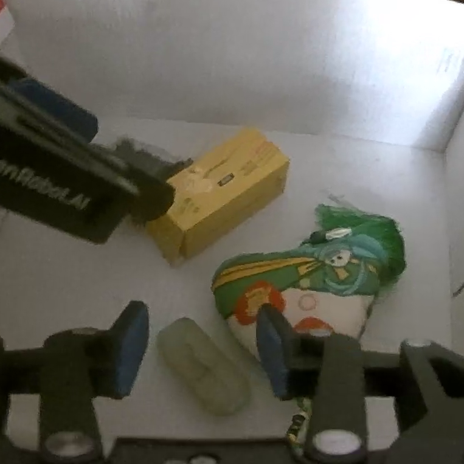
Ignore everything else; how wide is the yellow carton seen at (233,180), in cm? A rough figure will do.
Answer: Around 4 centimeters, I'd say.
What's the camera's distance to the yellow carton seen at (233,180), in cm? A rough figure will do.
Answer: The depth is 23 centimeters.
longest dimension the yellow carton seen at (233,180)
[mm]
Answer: close to 82 millimeters
